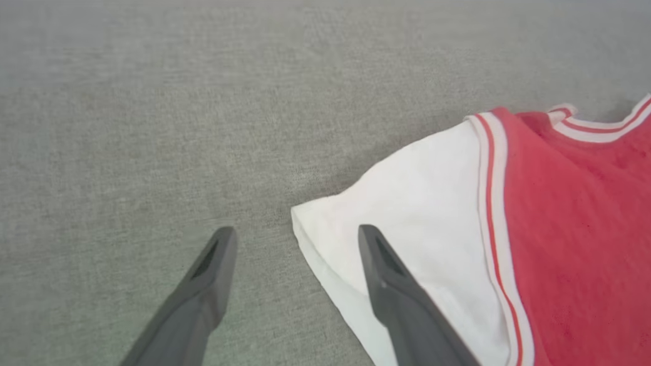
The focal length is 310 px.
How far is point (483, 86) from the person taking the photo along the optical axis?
24.6 centimetres

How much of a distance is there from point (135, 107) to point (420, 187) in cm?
16.9

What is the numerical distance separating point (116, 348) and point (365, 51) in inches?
9.08

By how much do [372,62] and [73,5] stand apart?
19.8 cm

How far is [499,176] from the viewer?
194mm

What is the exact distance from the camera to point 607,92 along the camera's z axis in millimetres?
300

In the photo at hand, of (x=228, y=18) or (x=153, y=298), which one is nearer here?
(x=153, y=298)

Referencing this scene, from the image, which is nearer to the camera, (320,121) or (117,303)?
(117,303)

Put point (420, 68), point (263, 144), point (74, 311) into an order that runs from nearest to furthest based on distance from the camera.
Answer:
point (74, 311), point (263, 144), point (420, 68)

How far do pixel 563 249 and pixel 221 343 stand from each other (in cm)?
20.0

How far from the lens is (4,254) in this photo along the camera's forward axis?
0.13 metres

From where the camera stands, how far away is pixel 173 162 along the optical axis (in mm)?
162

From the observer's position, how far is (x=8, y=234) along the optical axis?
13.1 centimetres

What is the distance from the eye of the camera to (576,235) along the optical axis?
0.637 ft

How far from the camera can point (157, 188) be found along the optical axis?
0.16 m

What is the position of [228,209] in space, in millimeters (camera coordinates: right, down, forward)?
(-53, 14, 163)

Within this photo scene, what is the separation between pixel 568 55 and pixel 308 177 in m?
0.30

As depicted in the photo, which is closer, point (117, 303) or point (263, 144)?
point (117, 303)

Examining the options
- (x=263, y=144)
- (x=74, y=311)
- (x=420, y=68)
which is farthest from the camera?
(x=420, y=68)

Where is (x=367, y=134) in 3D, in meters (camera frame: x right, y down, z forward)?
(0.026, -0.031, 0.199)

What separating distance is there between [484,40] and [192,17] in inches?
9.27

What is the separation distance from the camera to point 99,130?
0.514 feet

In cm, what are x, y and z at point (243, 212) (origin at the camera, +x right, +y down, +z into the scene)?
(-4.5, 1.6, 16.5)
